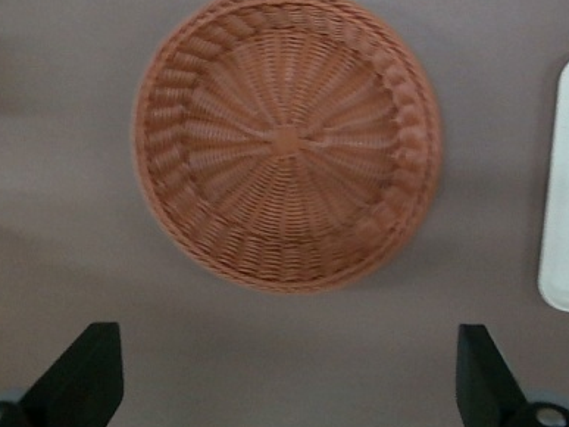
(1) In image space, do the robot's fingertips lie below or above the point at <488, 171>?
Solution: Below.
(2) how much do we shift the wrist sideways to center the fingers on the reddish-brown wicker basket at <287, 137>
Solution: 3.5 cm to the left.
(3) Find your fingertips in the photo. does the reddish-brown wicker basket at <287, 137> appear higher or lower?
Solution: Higher.
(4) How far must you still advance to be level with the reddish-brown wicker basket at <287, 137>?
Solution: 41.7 cm.
